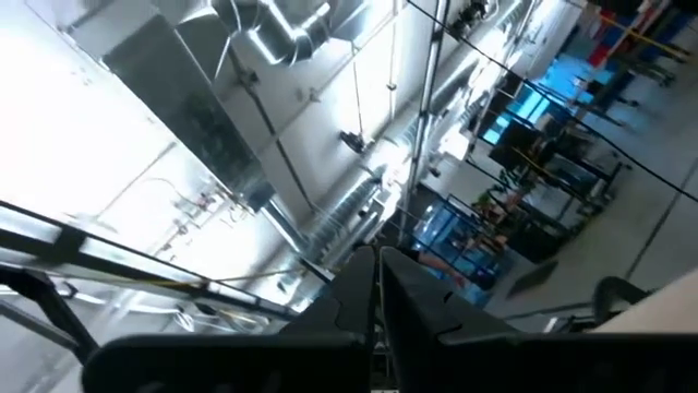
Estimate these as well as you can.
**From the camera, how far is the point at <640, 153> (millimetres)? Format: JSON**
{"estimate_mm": 3807}

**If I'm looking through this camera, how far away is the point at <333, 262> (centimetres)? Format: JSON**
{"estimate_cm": 522.7}

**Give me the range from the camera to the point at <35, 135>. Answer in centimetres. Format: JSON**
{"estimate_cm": 179.4}

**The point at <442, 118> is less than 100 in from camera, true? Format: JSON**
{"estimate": false}

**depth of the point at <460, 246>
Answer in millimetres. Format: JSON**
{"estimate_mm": 4906}

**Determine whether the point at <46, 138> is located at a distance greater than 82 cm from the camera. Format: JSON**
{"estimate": true}

